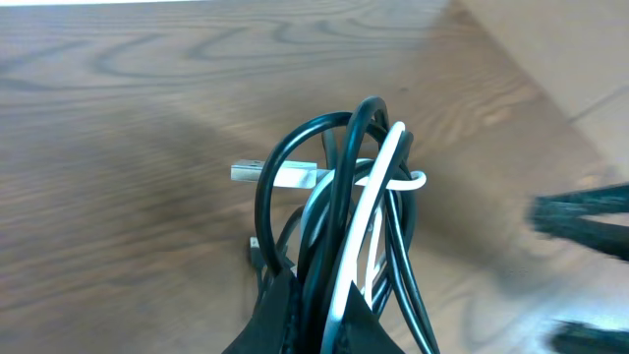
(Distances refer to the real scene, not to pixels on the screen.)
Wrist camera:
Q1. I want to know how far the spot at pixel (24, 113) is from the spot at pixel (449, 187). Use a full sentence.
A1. The spot at pixel (24, 113) and the spot at pixel (449, 187) are 19.4 in apart.

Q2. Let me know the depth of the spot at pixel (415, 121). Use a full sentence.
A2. The spot at pixel (415, 121) lies at roughly 19.5 in from the camera.

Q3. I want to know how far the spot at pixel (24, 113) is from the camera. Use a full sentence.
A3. The spot at pixel (24, 113) has a depth from the camera of 11.8 in.

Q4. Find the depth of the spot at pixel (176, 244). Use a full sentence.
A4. Seen from the camera, the spot at pixel (176, 244) lies at a depth of 11.4 in.

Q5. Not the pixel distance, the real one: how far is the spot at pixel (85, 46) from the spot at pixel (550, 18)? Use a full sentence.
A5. The spot at pixel (85, 46) and the spot at pixel (550, 18) are 32.6 in apart.

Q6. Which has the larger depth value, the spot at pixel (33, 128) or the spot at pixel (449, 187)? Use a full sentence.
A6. Of the spot at pixel (33, 128) and the spot at pixel (449, 187), the more remote from the camera is the spot at pixel (449, 187).

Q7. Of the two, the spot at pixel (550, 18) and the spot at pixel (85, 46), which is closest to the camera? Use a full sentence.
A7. For the spot at pixel (550, 18) versus the spot at pixel (85, 46), closer to the camera is the spot at pixel (85, 46).

